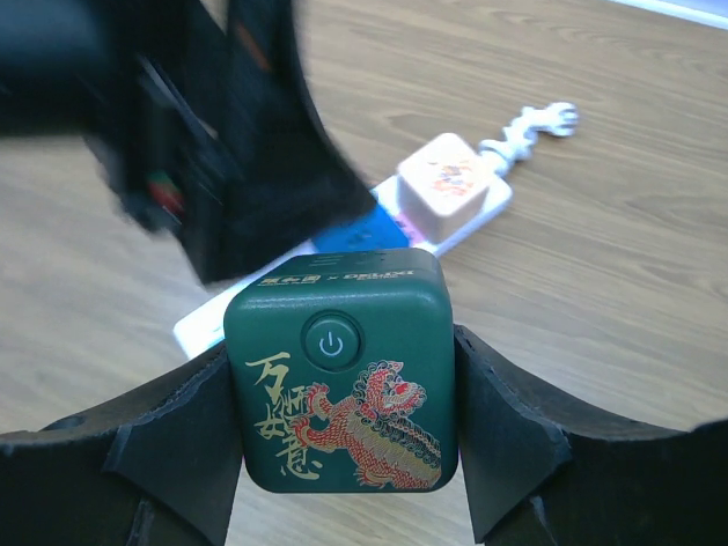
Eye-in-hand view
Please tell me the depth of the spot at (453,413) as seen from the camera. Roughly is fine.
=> 11 cm.
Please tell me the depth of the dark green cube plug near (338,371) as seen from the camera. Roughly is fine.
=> 11 cm.
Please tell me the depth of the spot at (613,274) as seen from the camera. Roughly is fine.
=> 40 cm.
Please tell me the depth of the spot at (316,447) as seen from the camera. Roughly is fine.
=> 11 cm.
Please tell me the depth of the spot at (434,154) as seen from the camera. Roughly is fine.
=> 34 cm.
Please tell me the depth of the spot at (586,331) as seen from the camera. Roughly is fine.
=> 38 cm.
